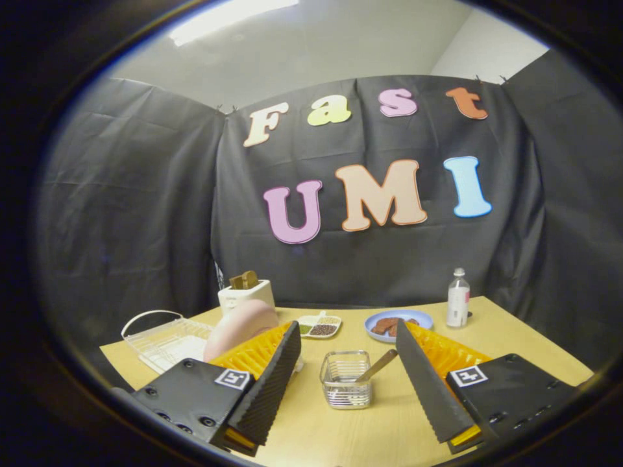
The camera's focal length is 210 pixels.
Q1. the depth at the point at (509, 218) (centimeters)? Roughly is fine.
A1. 57

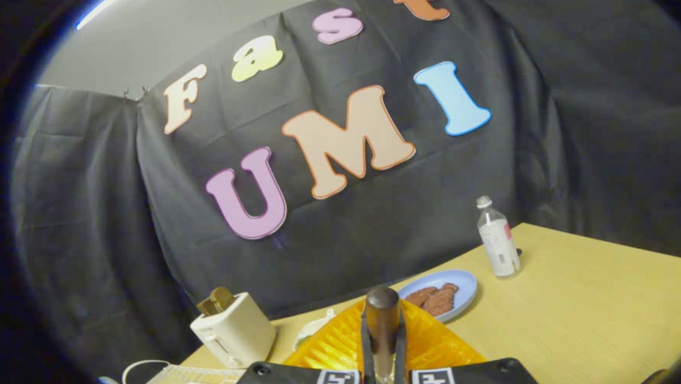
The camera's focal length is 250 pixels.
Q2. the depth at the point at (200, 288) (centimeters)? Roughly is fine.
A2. 87

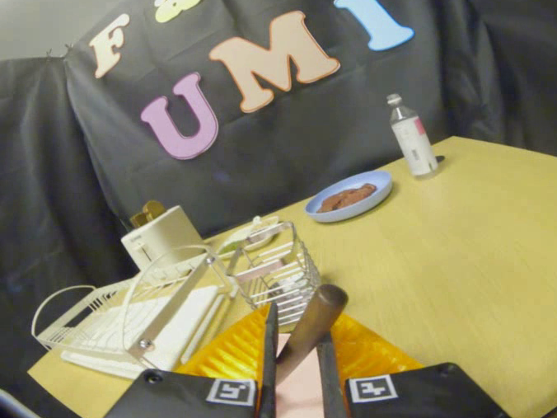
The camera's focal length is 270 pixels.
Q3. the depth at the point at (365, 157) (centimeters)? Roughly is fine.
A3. 79

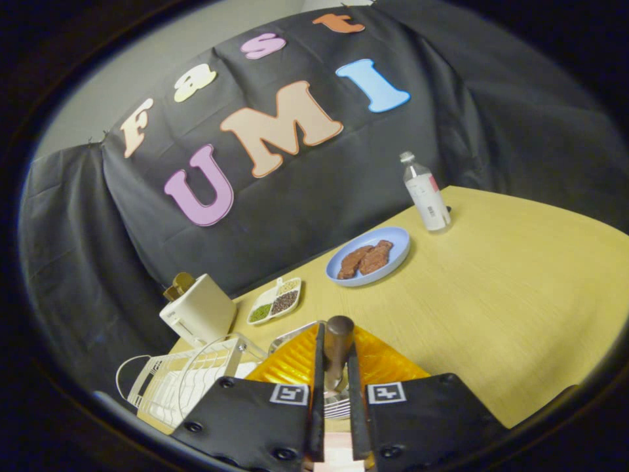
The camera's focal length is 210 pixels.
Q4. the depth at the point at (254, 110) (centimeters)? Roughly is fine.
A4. 64

